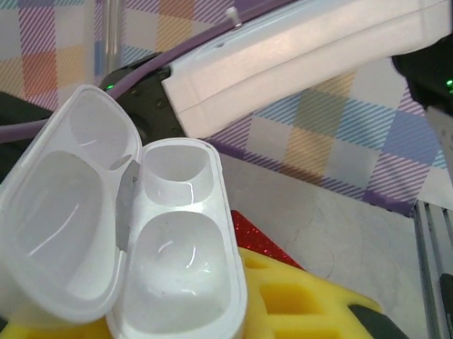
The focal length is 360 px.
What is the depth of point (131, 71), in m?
0.248
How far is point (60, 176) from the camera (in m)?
0.061
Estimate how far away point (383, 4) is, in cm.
20.9
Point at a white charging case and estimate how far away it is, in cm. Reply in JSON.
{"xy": [102, 226], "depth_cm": 6.4}
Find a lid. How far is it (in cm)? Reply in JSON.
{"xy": [63, 254], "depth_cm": 5.3}
